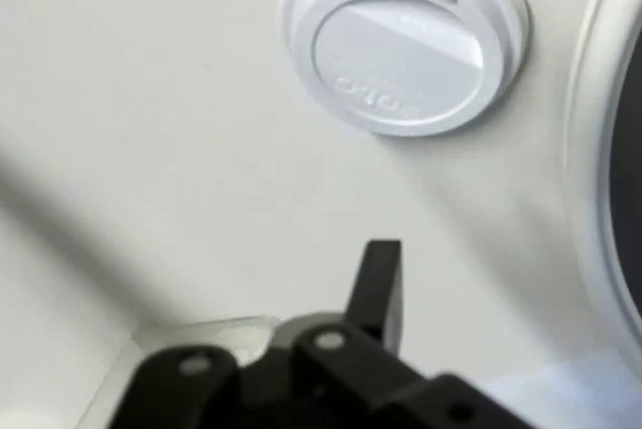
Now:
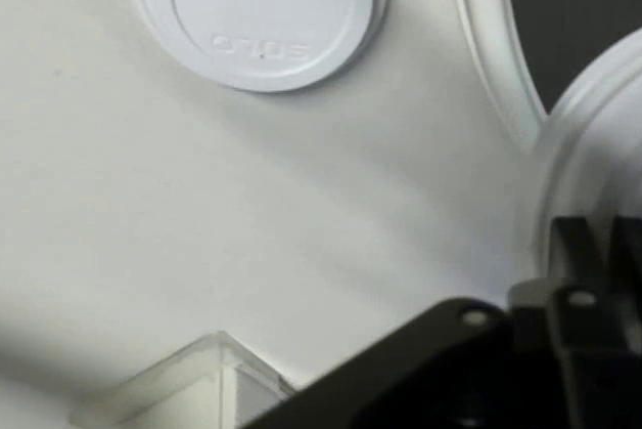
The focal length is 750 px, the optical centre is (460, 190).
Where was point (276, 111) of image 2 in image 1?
[384, 153]
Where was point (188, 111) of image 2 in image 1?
[309, 127]
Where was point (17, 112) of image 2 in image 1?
[170, 79]
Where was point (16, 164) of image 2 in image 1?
[156, 120]
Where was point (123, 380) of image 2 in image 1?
[185, 323]
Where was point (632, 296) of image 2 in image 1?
on the gripper
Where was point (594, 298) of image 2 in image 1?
on the gripper
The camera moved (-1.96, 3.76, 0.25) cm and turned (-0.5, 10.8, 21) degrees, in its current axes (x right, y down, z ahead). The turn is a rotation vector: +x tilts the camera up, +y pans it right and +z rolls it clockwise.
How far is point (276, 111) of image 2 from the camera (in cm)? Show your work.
Same point in image 1: (384, 153)
Lens distortion: small
Corrected for the turn = (384, 153) rotated by (0.5, -10.8, -21) degrees = (230, 202)
Parallax in y = 202 - 111 = 91 px
Pixels from centre = 202 - 190 = 12 px
Depth = (focal length * move down - pixels from centre * move ahead) / parallax = (750 * 3.76 - 12 * 0.25) / 91 = (2820 - 3) / 91 = 2817 / 91 = 31.0 cm
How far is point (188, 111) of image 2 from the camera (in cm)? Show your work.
Same point in image 1: (309, 127)
Lens distortion: small
Corrected for the turn = (309, 127) rotated by (0.5, -10.8, -21) degrees = (142, 205)
Parallax in y = 205 - 111 = 94 px
Pixels from centre = 205 - 190 = 15 px
Depth = (focal length * move down - pixels from centre * move ahead) / parallax = (750 * 3.76 - 15 * 0.25) / 94 = (2820 - 3.75) / 94 = 2816.25 / 94 = 30.0 cm
